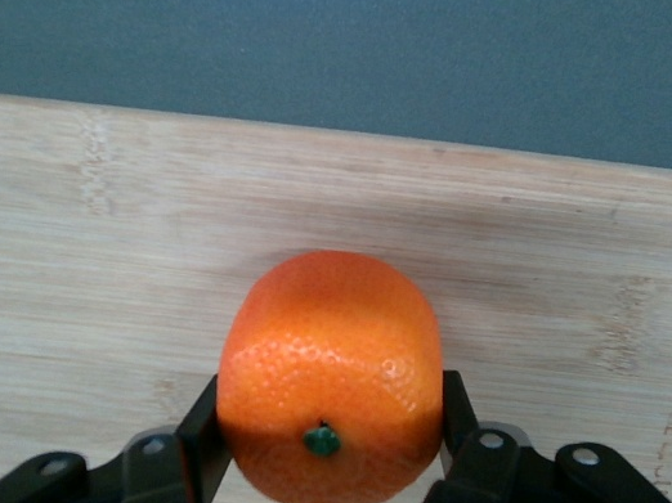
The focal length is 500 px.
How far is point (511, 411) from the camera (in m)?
0.182
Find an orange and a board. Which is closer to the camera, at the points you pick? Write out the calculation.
Orange: at (330, 377), depth ≈ 12.0 cm
Board: at (601, 293), depth ≈ 17.0 cm
Comparison: 12.0 < 17.0
Closer: orange
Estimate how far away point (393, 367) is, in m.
0.123
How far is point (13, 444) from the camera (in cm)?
19.3
